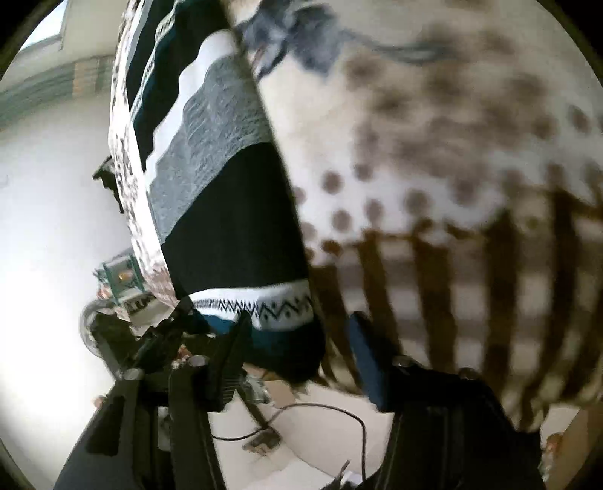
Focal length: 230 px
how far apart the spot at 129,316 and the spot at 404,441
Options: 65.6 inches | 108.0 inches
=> 65.6 inches
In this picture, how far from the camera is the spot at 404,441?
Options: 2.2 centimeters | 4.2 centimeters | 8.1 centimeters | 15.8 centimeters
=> 4.2 centimeters
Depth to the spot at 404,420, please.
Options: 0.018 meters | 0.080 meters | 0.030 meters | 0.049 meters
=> 0.049 meters
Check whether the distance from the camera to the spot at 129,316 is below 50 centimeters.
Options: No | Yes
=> No
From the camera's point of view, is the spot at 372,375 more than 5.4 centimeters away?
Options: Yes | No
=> Yes
